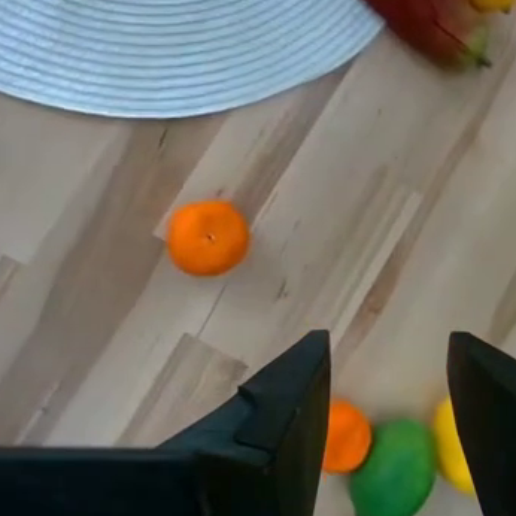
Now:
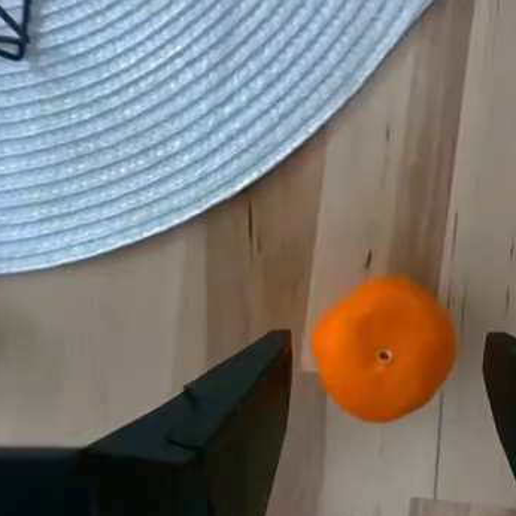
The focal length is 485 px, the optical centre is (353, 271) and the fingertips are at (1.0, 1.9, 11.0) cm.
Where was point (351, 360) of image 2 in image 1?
[191, 232]
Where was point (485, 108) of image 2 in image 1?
[316, 146]
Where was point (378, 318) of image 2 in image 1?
[216, 218]
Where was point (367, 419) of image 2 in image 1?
[182, 269]
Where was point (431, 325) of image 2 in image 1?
[242, 235]
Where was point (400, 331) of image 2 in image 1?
[225, 230]
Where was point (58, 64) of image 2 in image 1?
out of view
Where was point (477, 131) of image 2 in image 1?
[307, 156]
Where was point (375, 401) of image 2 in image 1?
[192, 260]
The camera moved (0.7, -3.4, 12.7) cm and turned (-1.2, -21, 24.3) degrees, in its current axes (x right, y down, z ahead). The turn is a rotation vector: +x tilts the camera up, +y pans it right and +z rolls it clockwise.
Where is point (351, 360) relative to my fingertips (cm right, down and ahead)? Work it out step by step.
Same point in image 1: (191, 232)
Lens distortion: small
With the camera's turn undone = (191, 232) rotated by (1.2, 21, -24.3) degrees = (366, 255)
Disparity in y = 255 - 360 = -105 px
Pixels from centre = 255 - 271 = -16 px
Depth = (focal length * move down - pixels from centre * move ahead) / disparity = (485 * (-3.4) - (-16) * 12.7) / (-105) = (-1649 - (-203.2)) / (-105) = -1445.8 / (-105) = 13.8 cm
Right of the camera = (x - centre x) * depth / focal length = (351 - 353) * 13.8 / 485 = -0.1 cm
Down from the camera = (y - centre y) * depth / focal length = (360 - 271) * 13.8 / 485 = 2.5 cm
Offset = (right, down, depth) - fingertips = (-0.1, 2.5, 13.8) - (1.0, 1.9, 11.0) = (-1.1, 0.6, 2.8) cm
Between the fingers? no
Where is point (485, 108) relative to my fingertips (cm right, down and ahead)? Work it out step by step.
Same point in image 1: (316, 146)
Lens distortion: small
With the camera's turn undone = (316, 146) rotated by (1.2, 21, -24.3) degrees = (440, 122)
Disparity in x = 440 - 485 = -45 px
Pixels from centre = 440 - 353 = 87 px
Depth = (focal length * move right - pixels from centre * move ahead) / disparity = (485 * 0.7 - 87 * 12.7) / (-45) = (339.5 - 1104.9) / (-45) = -765.4 / (-45) = 17.0 cm
Right of the camera = (x - centre x) * depth / focal length = (485 - 353) * 17.0 / 485 = 4.6 cm
Down from the camera = (y - centre y) * depth / focal length = (108 - 271) * 17.0 / 485 = -5.7 cm
Offset = (right, down, depth) - fingertips = (4.6, -5.7, 17.0) - (1.0, 1.9, 11.0) = (3.6, -7.6, 6.0) cm
Between the fingers? no
